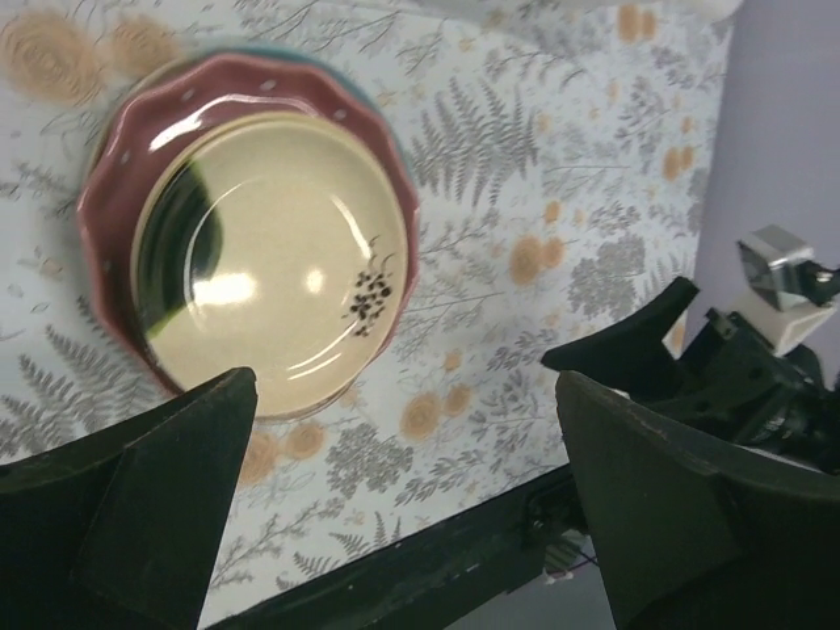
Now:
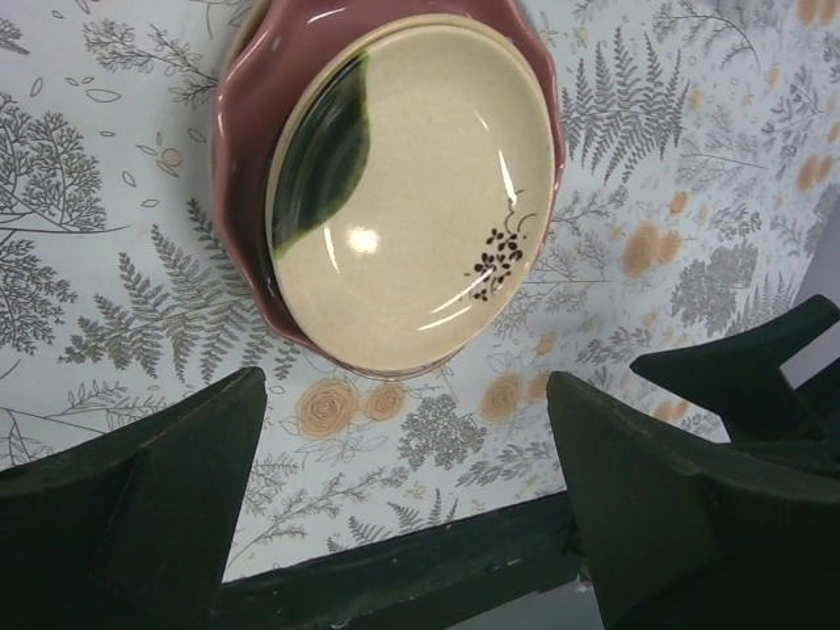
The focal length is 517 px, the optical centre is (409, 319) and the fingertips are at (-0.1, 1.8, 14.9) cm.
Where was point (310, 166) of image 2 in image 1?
[163, 256]
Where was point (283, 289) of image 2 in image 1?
[164, 363]
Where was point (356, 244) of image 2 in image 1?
[228, 312]
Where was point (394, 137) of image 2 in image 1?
[243, 217]
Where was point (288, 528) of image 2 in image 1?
[233, 575]
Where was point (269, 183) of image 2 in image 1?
[131, 276]
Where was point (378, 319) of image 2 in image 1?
[264, 371]
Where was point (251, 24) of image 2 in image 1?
[101, 144]
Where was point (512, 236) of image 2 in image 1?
[379, 276]
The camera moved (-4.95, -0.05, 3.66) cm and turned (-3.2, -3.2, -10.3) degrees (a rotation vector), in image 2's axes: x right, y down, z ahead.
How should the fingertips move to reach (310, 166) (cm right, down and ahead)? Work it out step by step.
In image 1: (163, 256)
Lens distortion: small
With the camera's turn undone = (163, 256) rotated by (3.2, 3.2, 10.3) degrees = (212, 188)
Parallax in x = 212 − 310 = -98 px
Pixels from centre = 212 − 409 = -197 px
Depth = (focal length × move right − pixels from centre × move ahead) / parallax = (517 × (-4.95) − (-197) × 3.66) / (-98) = (-2559.15 − (-721.02)) / (-98) = -1838.13 / (-98) = 18.8 cm
Right of the camera = (x − centre x) × depth / focal length = (310 − 409) × 18.8 / 517 = -3.6 cm
Down from the camera = (y − centre y) × depth / focal length = (166 − 319) × 18.8 / 517 = -5.6 cm
From the fingertips = (right, down, depth) − fingertips = (-3.6, -5.6, 18.8) − (-0.1, 1.8, 14.9) = (-3.5, -7.4, 3.9) cm
Would the fingertips close on that exact spot? no
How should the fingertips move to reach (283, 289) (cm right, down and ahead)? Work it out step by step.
In image 1: (164, 363)
Lens distortion: small
With the camera's turn undone = (164, 363) rotated by (3.2, 3.2, 10.3) degrees = (197, 293)
Parallax in x = 197 − 283 = -86 px
Pixels from centre = 197 − 409 = -212 px
Depth = (focal length × move right − pixels from centre × move ahead) / parallax = (517 × (-4.95) − (-212) × 3.66) / (-86) = (-2559.15 − (-775.92)) / (-86) = -1783.23 / (-86) = 20.7 cm
Right of the camera = (x − centre x) × depth / focal length = (283 − 409) × 20.7 / 517 = -5.0 cm
Down from the camera = (y − centre y) × depth / focal length = (289 − 319) × 20.7 / 517 = -1.2 cm
From the fingertips = (right, down, depth) − fingertips = (-5.0, -1.2, 20.7) − (-0.1, 1.8, 14.9) = (-4.9, -3.0, 5.8) cm
Would the fingertips close on that exact spot? no
